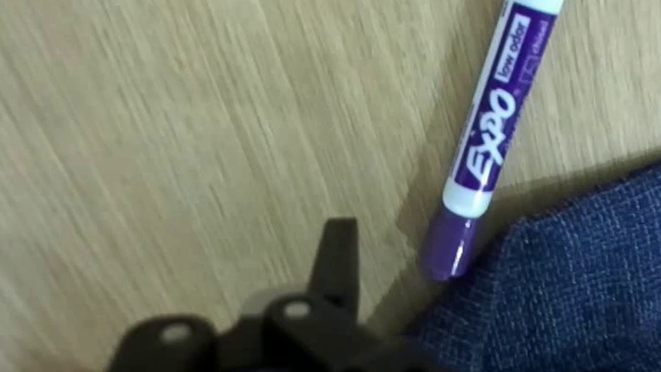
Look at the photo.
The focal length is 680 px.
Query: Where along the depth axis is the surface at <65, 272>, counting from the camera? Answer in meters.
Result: Close to 0.250 meters.
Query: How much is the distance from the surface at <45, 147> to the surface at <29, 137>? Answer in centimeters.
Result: It comes to 0.6 centimeters.
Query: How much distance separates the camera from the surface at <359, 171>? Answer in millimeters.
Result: About 234 millimeters from the camera.
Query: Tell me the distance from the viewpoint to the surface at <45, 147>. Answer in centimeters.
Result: It's roughly 23.1 centimeters from the lens.
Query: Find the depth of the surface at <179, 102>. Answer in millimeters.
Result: I'd say 224 millimeters.
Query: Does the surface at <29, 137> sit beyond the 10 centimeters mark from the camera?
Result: Yes
